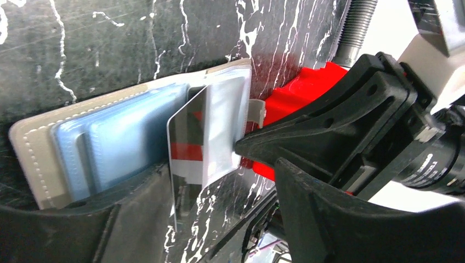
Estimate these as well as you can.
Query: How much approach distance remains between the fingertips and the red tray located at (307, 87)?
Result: Around 0.15 m forward.
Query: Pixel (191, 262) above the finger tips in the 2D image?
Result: No.
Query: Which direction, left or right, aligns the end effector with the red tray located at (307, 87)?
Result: right
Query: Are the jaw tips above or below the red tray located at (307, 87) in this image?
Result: The jaw tips appear below the red tray located at (307, 87) in the image.
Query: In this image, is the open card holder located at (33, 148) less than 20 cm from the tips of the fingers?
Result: yes
